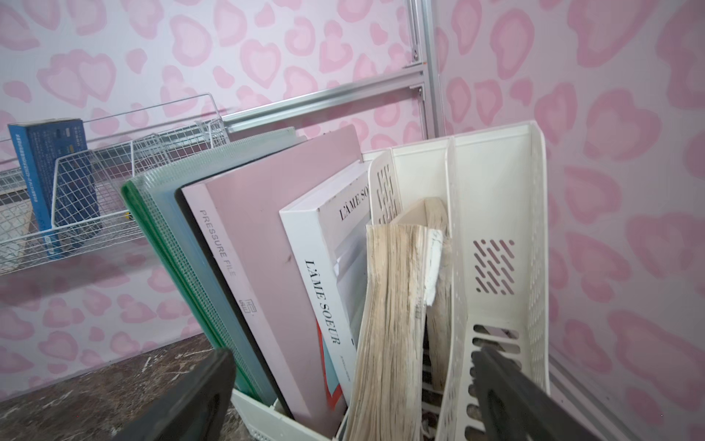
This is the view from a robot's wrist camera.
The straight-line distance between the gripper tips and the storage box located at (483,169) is 282 mm.
